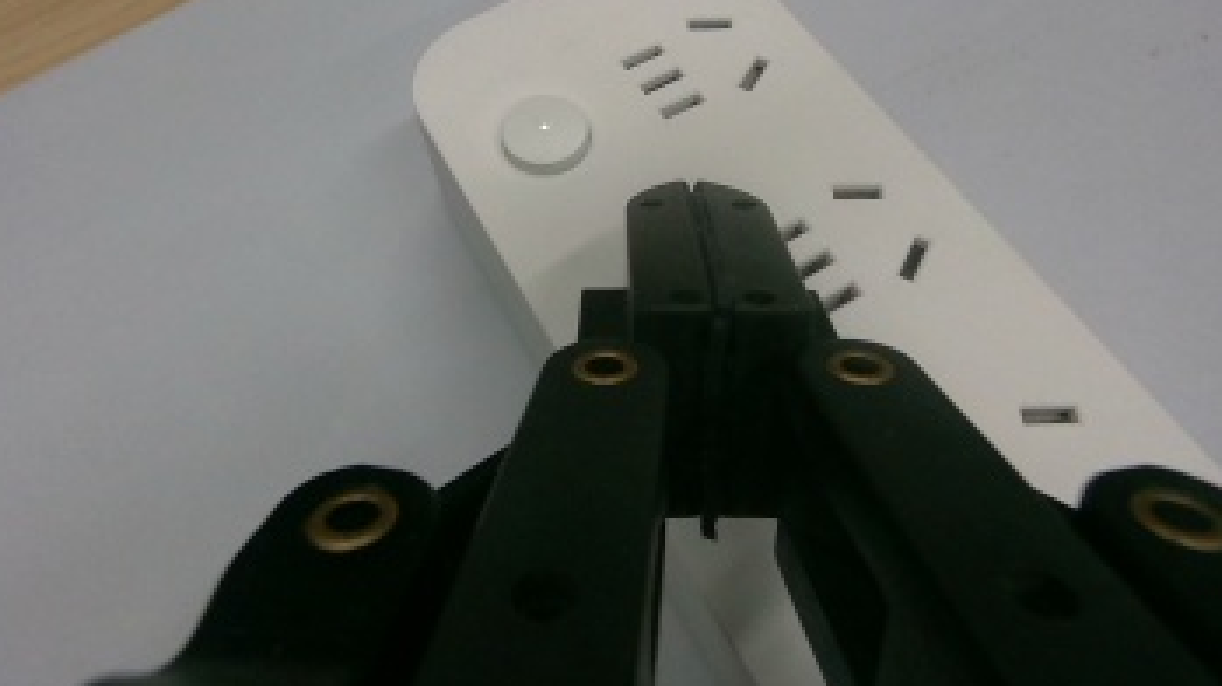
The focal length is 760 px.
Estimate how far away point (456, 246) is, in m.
0.15
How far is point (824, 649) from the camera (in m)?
0.07
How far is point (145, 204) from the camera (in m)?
0.16
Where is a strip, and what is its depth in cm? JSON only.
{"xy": [947, 288], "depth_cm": 11.3}
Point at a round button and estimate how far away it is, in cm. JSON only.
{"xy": [544, 134], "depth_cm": 12.4}
